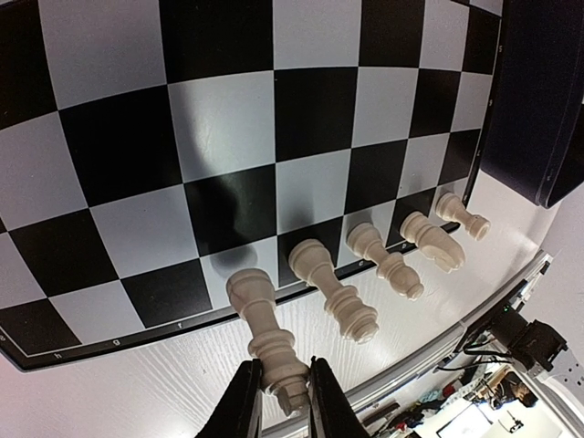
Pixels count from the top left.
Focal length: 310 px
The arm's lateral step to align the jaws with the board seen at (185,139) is 1.1 inches left.
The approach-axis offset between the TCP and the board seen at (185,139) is 1.0 inches.
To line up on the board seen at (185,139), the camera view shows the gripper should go up.
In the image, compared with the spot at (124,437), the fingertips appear higher.
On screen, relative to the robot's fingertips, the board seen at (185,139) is higher.
